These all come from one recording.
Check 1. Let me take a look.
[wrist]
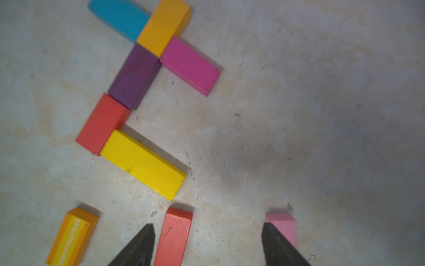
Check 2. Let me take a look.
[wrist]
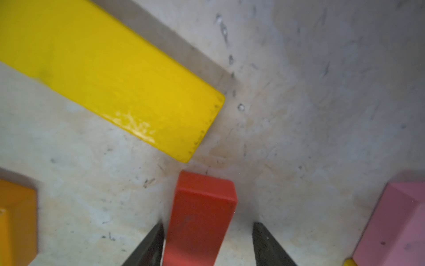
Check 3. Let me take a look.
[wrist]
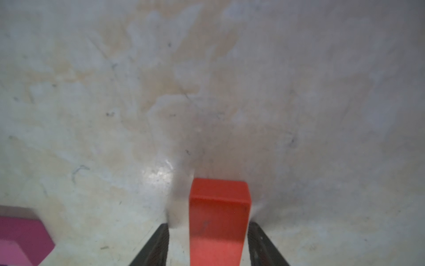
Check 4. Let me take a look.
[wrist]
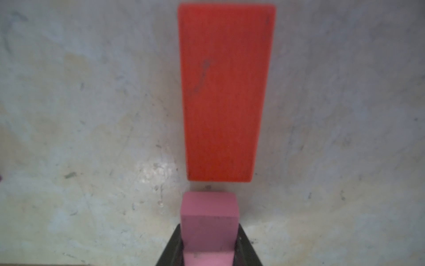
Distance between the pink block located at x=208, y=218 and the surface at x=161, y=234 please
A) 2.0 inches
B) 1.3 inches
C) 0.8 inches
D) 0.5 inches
A)
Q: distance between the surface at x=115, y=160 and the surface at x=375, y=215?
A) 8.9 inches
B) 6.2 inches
B)
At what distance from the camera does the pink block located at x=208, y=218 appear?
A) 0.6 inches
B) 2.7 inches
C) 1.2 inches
B)
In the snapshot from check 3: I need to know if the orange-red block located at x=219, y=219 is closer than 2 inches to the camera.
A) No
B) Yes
A)
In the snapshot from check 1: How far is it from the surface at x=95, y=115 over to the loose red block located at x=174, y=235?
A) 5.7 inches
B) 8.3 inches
A)
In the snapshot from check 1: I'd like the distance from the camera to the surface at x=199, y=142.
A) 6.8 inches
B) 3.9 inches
A)
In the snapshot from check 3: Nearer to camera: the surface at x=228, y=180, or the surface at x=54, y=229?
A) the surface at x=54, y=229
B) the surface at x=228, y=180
B)
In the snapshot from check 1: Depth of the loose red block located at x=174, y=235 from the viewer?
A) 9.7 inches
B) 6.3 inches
B)
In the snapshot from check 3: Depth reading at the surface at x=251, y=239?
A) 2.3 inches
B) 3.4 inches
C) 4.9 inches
B)
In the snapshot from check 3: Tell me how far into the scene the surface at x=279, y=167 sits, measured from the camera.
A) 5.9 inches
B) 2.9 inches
B)
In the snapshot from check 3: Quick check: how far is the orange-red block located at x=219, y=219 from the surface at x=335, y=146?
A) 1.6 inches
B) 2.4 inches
B)
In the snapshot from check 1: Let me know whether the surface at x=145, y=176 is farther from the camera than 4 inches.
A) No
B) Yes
B)
